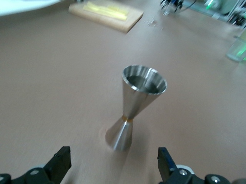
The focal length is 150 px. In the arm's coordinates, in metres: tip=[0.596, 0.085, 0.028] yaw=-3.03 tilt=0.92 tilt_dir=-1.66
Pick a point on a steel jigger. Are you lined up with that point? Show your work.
Steel jigger: pixel (135, 111)
Spot straight below the gripper: (109, 162)
Error right in the image ≈ 0.015 m
Error up in the image ≈ 0.028 m
Image right, in the arm's axes = (cos(yaw), sin(yaw)) = (cos(-3.03), sin(-3.03)) = (-0.994, -0.111)
Image up, in the arm's axes = (-sin(yaw), cos(yaw)) = (0.111, -0.994)
Move = error right × image right + error up × image up = 0.015 × (-0.994, -0.111) + 0.028 × (0.111, -0.994) = (-0.012, -0.029) m
Target = tip + move = (0.596, 0.085) + (-0.012, -0.029) = (0.584, 0.056) m
Length of the move = √((-0.012)² + (-0.029)²) = 0.031 m
Lined up (within 0.02 m)? 0.031 ≥ 0.02, so no
